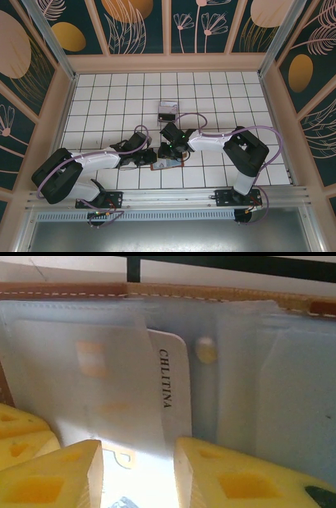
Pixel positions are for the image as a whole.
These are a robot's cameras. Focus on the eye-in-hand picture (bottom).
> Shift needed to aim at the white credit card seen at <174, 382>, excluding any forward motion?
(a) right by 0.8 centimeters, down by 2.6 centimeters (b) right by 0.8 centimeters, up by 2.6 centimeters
b
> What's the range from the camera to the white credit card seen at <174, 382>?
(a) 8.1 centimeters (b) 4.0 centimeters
a
